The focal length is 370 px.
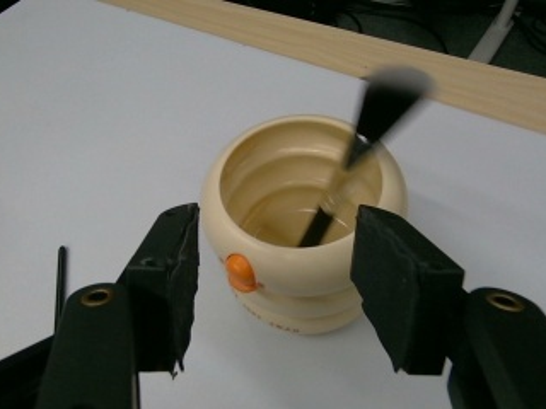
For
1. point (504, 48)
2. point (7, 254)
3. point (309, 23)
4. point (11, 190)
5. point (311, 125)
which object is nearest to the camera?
point (311, 125)

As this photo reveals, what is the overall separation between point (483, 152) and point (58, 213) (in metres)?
0.352

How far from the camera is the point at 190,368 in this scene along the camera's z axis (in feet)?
0.743

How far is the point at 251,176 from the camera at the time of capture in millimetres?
220

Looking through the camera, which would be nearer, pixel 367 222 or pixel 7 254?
pixel 367 222

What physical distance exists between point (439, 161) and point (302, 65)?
0.551 feet

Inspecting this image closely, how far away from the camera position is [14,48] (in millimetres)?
471

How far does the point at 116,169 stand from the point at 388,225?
11.58 inches

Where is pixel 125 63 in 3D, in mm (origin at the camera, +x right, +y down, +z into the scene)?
(-172, -164, 417)

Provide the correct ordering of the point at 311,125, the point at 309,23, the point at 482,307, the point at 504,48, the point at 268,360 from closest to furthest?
the point at 482,307 → the point at 311,125 → the point at 268,360 → the point at 309,23 → the point at 504,48

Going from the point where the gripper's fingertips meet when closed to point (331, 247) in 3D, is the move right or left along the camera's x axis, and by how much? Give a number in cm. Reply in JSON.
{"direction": "right", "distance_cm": 2.6}

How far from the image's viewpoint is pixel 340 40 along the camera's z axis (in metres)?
0.437

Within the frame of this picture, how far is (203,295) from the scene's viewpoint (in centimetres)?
25.2

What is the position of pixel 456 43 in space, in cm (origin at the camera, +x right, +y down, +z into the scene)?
(67.0, -59.4, 142.0)

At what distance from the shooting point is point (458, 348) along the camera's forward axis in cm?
7.0

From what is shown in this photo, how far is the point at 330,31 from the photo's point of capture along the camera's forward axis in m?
0.447

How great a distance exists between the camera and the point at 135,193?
30.8cm

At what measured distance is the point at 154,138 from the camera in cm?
34.3

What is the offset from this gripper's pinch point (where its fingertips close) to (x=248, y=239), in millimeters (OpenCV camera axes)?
(-10, 9, 52)

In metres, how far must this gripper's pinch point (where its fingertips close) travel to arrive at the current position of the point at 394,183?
0.089

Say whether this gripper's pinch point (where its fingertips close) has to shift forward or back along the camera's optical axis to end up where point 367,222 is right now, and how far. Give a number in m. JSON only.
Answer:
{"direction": "back", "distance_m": 0.020}

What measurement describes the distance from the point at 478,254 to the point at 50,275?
1.013 feet

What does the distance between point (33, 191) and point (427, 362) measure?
14.01 inches

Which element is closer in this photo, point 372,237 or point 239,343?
point 372,237

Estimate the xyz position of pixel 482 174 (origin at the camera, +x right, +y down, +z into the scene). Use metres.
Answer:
(0.156, -0.022, 0.292)

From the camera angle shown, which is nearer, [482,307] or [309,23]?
[482,307]

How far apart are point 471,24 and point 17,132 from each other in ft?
5.282
